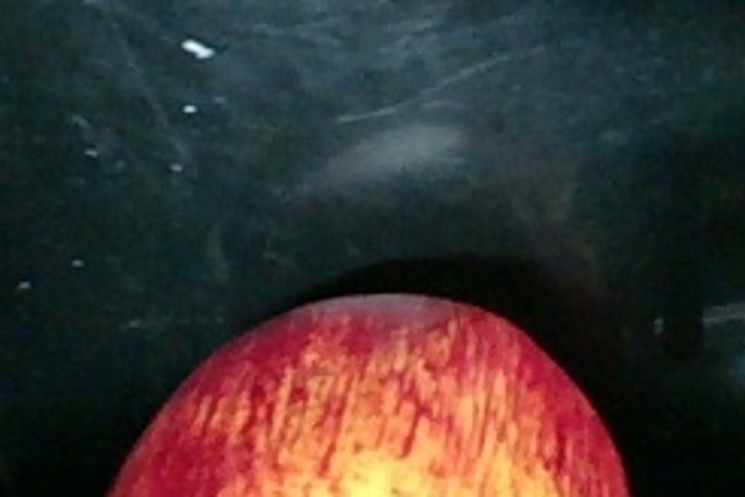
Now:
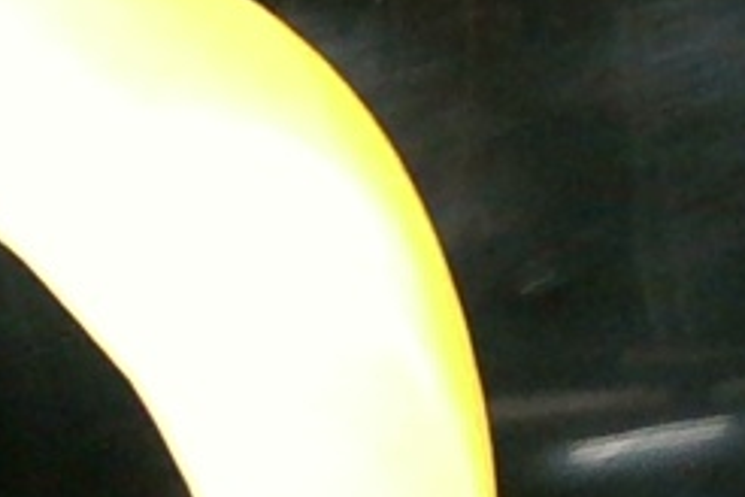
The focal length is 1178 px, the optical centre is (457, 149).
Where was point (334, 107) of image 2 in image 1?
moved
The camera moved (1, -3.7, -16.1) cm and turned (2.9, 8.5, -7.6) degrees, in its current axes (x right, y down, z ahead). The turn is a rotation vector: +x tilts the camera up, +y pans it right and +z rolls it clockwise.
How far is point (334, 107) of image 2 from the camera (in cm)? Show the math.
In image 1: it moved, so can't triangulate
Depth by eye ≈ 11.5 cm
